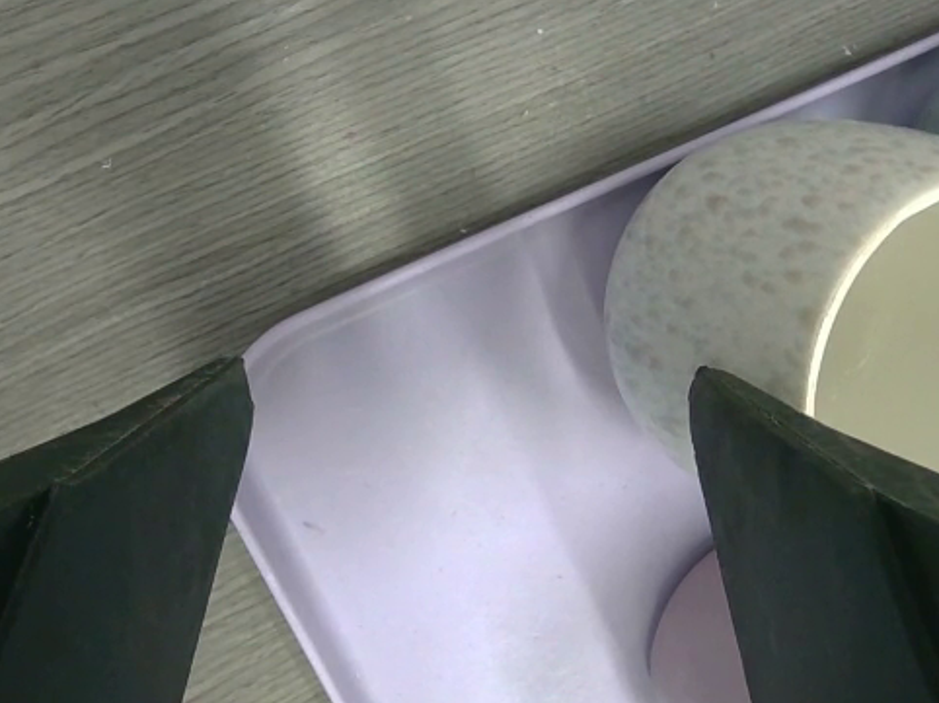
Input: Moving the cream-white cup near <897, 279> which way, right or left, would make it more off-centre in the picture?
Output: right
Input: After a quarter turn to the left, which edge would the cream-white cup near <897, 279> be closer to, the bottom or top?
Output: top
